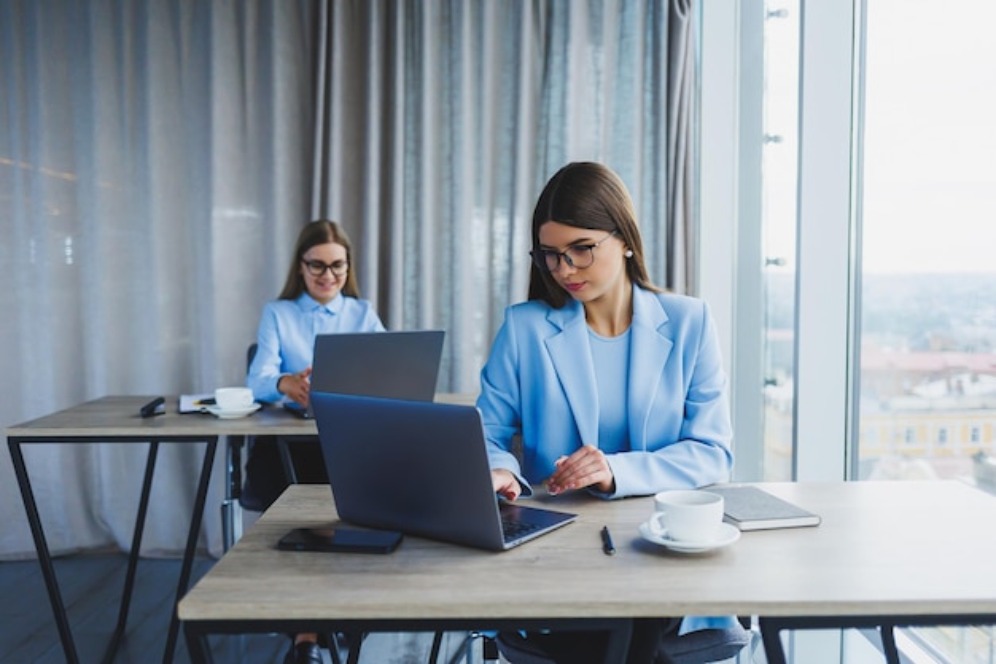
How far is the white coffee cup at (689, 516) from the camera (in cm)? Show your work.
Edge pixels: (655, 512), (724, 512)
Real size ≈ 10.1 cm
Size in the image = 724 - 655 = 69 px
Focal length ≈ 850 px
Distance from the camera = focal length × real size / size in the image = 850 × 10.1 / 69 = 124.4 cm
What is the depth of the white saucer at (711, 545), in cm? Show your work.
Edge pixels: (640, 535), (739, 538)
Real size ≈ 14.6 cm
Size in the image = √((739 - 640)² + (538 - 535)²) = 99 px
Distance from the camera = focal length × real size / size in the image = 850 × 14.6 / 99 = 125.4 cm
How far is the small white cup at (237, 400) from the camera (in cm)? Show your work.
Edge pixels: (214, 398), (254, 398)
Real size ≈ 12.0 cm
Size in the image = 254 - 214 = 40 px
Distance from the camera = focal length × real size / size in the image = 850 × 12.0 / 40 = 255.0 cm
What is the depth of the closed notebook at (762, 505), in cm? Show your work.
Edge pixels: (703, 488), (820, 522)
Real size ≈ 20.2 cm
Size in the image = √((820 - 703)² + (522 - 488)²) = 122 px
Distance from the camera = focal length × real size / size in the image = 850 × 20.2 / 122 = 140.7 cm
